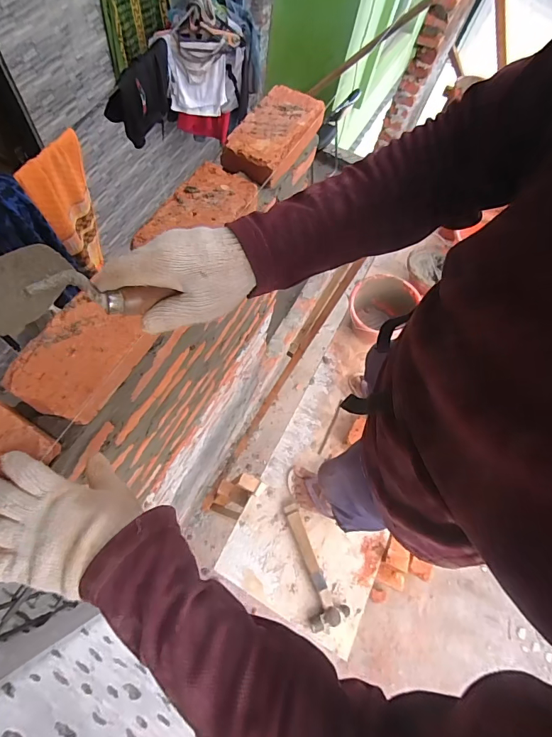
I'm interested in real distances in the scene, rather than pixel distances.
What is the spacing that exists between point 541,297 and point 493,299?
0.128 ft

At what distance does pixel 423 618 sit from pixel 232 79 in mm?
2967

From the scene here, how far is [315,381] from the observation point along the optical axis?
1.382 meters

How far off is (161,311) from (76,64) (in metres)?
2.053

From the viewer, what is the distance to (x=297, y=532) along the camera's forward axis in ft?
3.987

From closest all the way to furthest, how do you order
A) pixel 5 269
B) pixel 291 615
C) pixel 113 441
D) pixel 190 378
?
1. pixel 5 269
2. pixel 113 441
3. pixel 190 378
4. pixel 291 615

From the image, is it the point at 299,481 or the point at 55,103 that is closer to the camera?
the point at 299,481

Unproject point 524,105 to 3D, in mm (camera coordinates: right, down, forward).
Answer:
(163, -176, 256)

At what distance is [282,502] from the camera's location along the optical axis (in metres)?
1.236

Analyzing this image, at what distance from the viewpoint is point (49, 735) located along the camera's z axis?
0.564 meters

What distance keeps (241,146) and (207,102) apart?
5.585ft

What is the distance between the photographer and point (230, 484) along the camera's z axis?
1.281 m

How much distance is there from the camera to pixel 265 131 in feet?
1.990

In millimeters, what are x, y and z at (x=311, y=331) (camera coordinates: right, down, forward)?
(150, -183, 1838)

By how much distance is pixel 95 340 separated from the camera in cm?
44.5

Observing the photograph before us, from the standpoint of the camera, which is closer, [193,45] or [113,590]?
[113,590]

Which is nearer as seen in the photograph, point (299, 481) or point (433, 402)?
point (433, 402)

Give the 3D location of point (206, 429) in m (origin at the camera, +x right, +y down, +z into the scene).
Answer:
(-0.229, 0.182, 1.261)

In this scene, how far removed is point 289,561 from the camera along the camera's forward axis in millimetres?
1182

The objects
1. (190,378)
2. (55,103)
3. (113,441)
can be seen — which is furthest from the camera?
(55,103)

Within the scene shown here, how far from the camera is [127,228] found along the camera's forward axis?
260.7cm

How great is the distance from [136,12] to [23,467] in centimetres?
232.0

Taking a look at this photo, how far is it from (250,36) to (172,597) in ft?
7.882
